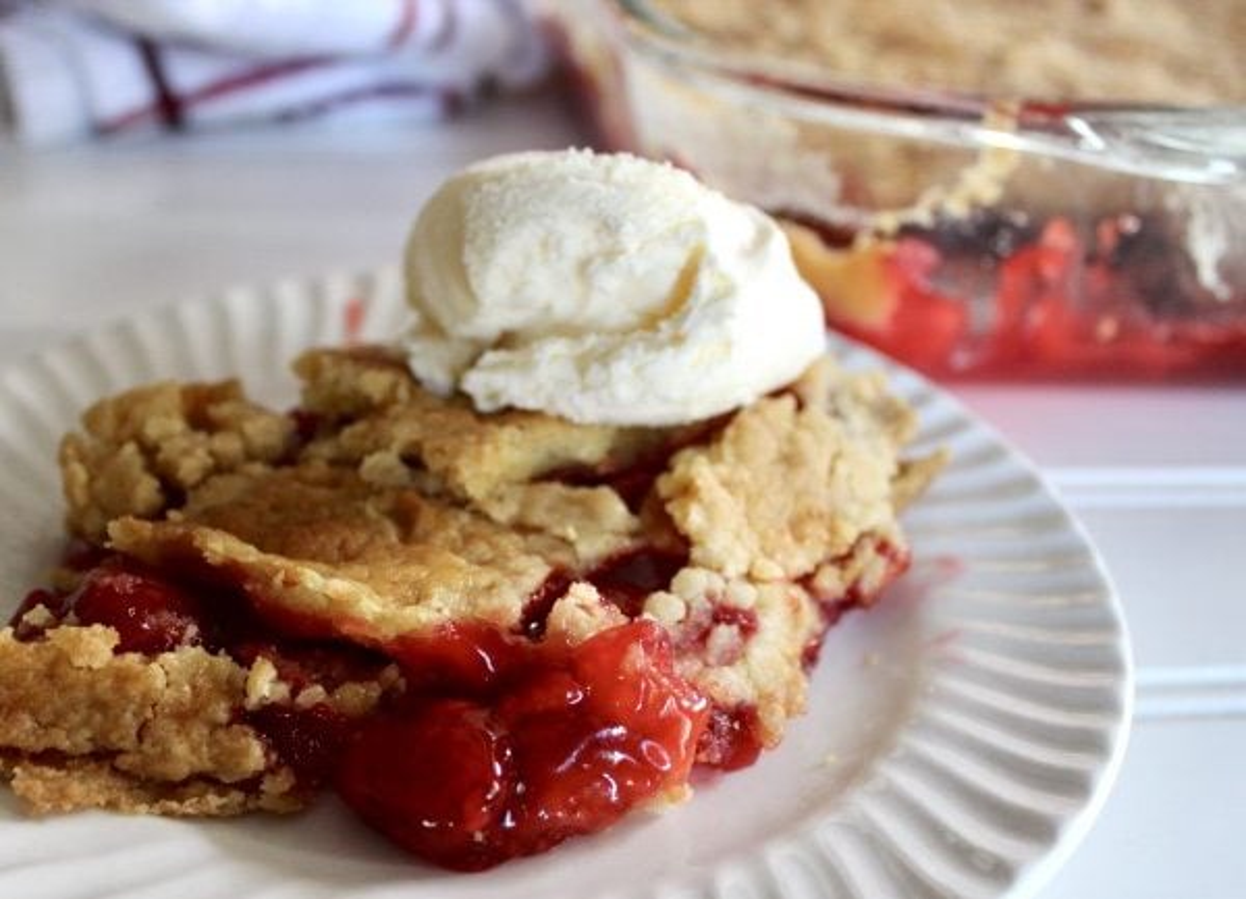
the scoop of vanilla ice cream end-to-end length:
5.7 centimeters
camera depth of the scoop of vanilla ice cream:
32.6 centimeters
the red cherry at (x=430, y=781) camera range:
28.2 centimeters
